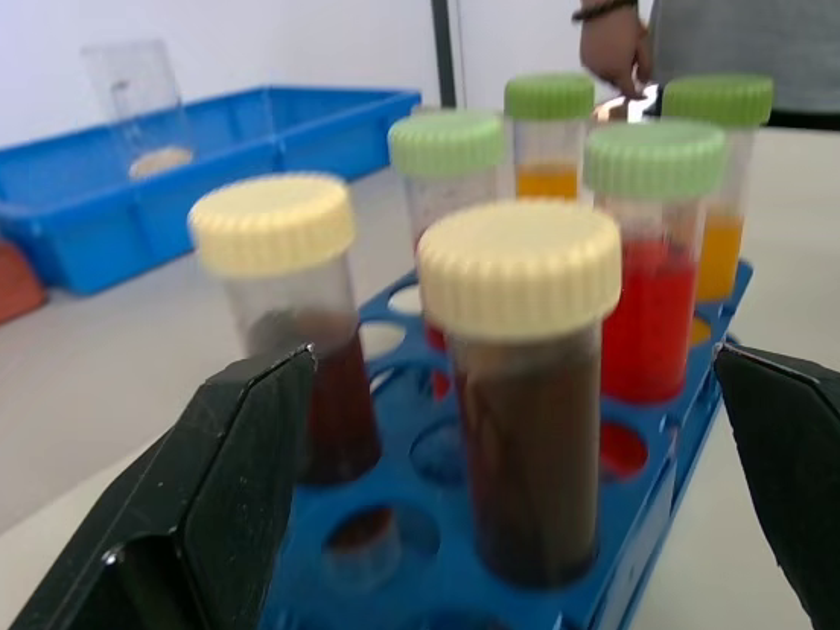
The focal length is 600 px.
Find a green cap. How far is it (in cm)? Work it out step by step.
Pixel: (431, 143)
Edges: (388, 143), (504, 143)
Size in pixels = 504 - 388 = 116 px
True size: about 3.4 cm
Depth = focal length * true size / size in pixels = 600 * 3.4 / 116 = 17.6 cm
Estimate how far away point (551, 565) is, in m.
0.120
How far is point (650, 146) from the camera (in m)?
0.141
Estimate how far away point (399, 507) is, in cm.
15.0
